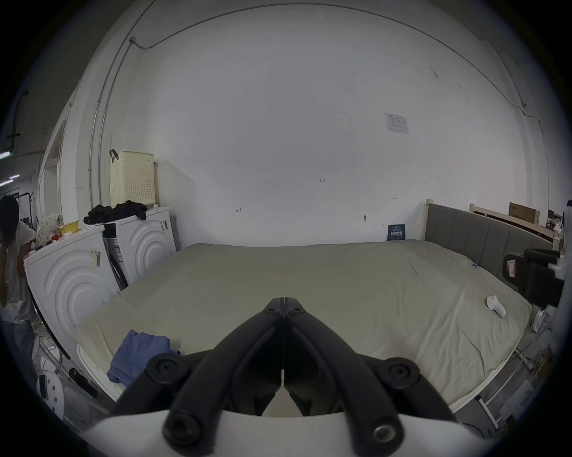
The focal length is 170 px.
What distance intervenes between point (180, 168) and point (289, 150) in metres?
0.930

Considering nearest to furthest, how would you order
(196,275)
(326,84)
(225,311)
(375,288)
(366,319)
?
1. (366,319)
2. (225,311)
3. (375,288)
4. (196,275)
5. (326,84)

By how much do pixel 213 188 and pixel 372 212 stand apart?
1259 mm

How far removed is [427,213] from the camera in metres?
1.083

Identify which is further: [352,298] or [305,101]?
[305,101]

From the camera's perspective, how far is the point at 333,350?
0.179 feet

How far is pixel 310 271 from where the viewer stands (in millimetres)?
818

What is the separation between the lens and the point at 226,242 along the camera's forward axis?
1.328 m

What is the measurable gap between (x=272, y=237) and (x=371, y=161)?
3.148 ft

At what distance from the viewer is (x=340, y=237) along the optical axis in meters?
1.257

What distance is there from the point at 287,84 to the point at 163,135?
1.191 m

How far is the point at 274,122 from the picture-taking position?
1.088 meters

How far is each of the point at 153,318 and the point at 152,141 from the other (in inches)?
62.84

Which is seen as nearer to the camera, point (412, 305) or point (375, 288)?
point (412, 305)

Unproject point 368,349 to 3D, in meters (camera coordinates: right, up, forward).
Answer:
(0.226, -0.331, 0.348)

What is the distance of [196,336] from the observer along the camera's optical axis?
15.98 inches

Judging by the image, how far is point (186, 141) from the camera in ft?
3.769

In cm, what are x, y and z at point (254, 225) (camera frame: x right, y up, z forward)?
(-24.4, 2.9, 127.9)

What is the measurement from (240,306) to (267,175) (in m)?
0.914

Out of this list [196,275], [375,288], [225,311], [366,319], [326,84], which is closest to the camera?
[366,319]

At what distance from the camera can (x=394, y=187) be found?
1136mm

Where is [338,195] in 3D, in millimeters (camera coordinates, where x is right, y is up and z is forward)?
(383, 244, 1187)

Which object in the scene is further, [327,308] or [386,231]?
[386,231]
